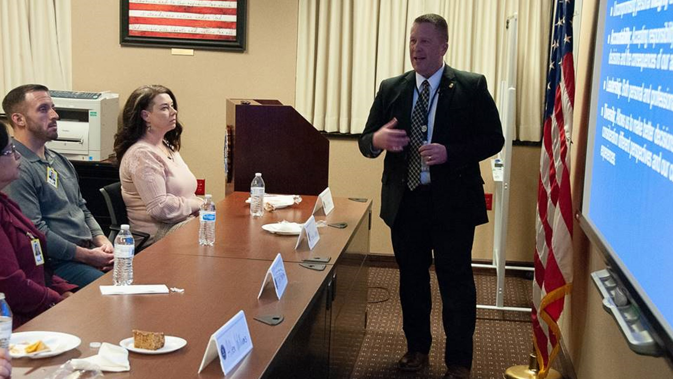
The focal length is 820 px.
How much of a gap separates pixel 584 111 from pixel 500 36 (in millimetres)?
2379

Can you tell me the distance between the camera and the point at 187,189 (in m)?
4.40

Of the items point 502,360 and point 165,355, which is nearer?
point 165,355

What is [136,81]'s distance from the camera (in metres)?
6.15

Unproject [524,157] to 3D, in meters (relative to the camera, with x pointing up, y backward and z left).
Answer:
(0.23, -5.84, -1.35)

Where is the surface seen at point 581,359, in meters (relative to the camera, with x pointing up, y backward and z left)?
(-0.76, -3.66, -1.10)

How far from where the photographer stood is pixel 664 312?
1923 mm

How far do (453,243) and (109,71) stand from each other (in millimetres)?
3506

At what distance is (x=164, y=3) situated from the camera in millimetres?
6008

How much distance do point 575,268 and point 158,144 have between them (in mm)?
2224

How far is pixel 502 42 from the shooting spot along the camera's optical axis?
226 inches

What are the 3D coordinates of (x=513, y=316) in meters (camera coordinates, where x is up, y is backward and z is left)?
(-0.78, -5.00, -1.09)

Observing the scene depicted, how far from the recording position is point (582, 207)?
133 inches

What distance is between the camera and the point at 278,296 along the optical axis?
2.57 m

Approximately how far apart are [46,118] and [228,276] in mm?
1467

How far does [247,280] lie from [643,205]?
128cm

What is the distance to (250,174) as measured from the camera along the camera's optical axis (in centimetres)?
446

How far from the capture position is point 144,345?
6.60 feet

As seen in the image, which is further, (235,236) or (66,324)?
(235,236)

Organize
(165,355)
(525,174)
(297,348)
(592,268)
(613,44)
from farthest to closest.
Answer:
(525,174)
(592,268)
(613,44)
(297,348)
(165,355)

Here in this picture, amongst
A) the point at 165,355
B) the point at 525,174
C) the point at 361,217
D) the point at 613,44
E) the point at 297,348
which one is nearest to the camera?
the point at 165,355

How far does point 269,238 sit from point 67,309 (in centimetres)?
122

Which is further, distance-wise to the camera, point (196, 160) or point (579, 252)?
point (196, 160)
